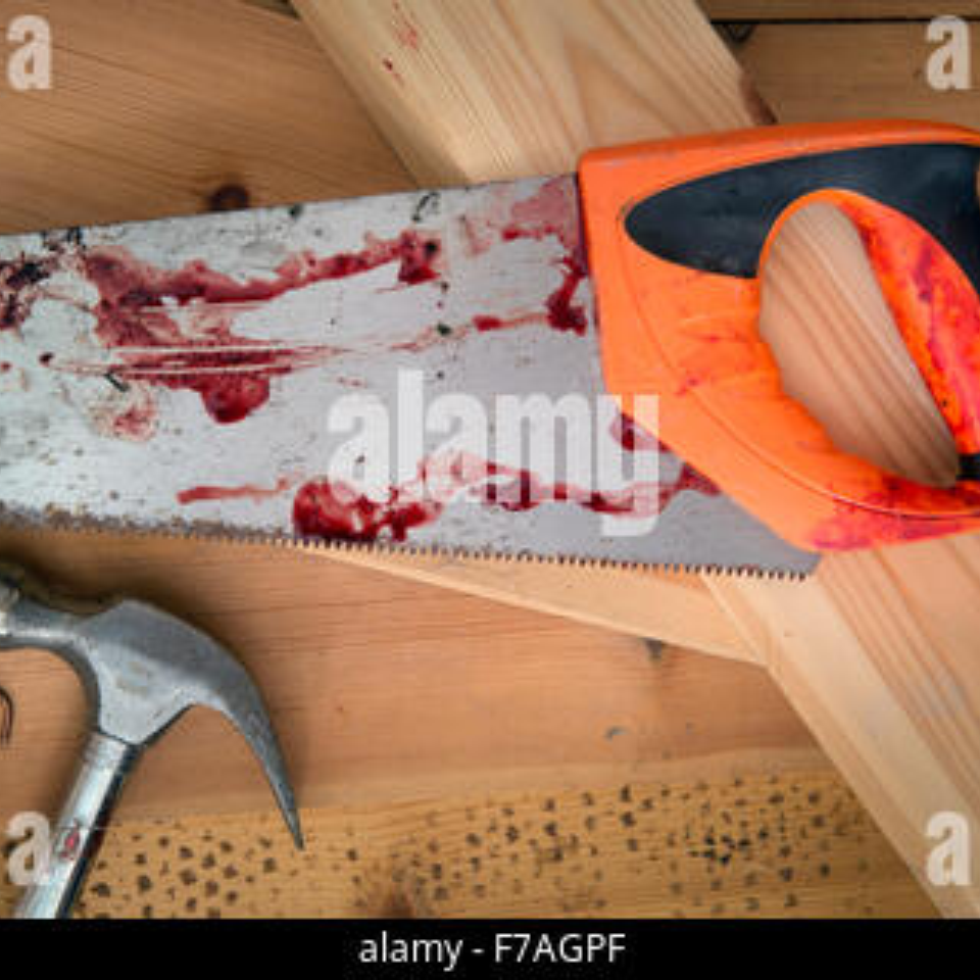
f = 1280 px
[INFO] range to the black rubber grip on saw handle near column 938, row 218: 34.4 centimeters
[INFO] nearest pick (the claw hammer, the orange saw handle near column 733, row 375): the orange saw handle
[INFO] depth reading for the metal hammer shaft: 42.0 centimeters
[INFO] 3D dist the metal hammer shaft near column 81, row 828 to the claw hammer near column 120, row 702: 4.5 centimeters
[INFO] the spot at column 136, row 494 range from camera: 38.6 centimeters
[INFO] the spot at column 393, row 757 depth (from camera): 45.1 centimeters
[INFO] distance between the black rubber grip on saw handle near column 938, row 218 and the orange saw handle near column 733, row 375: 6.8 centimeters
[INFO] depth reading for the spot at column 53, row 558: 43.8 centimeters
